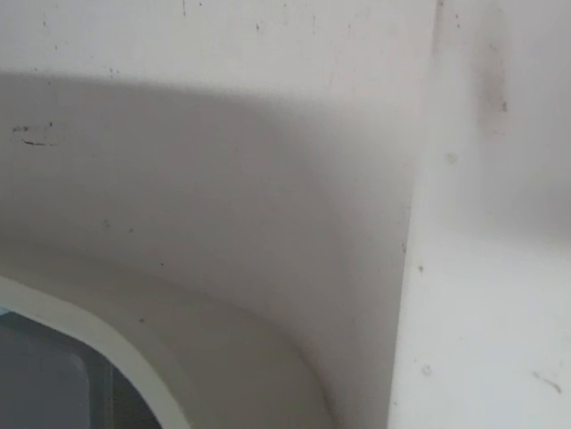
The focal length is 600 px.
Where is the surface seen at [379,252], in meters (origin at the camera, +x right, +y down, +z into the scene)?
(0.031, 0.011, 0.188)

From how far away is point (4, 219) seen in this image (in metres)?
0.321

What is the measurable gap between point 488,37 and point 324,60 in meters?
0.073

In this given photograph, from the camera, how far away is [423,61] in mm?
170

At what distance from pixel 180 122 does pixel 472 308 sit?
0.139 meters

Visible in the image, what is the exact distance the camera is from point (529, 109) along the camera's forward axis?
0.124m

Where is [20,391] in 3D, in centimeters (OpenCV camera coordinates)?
(-9.1, 5.9, 26.6)

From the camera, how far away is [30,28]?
292 mm

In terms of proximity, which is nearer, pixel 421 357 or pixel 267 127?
pixel 421 357

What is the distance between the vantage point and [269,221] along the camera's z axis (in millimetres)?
217

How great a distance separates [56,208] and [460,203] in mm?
206

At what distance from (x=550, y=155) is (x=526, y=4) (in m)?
0.033

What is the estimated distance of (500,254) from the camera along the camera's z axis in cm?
13.4

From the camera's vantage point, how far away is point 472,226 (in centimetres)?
13.7

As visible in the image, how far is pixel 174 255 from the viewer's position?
25.1 centimetres

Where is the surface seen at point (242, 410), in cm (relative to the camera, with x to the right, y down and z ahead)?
(-0.8, 4.9, 17.9)

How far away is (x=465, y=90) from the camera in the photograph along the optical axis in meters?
0.134

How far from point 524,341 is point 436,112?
0.179ft
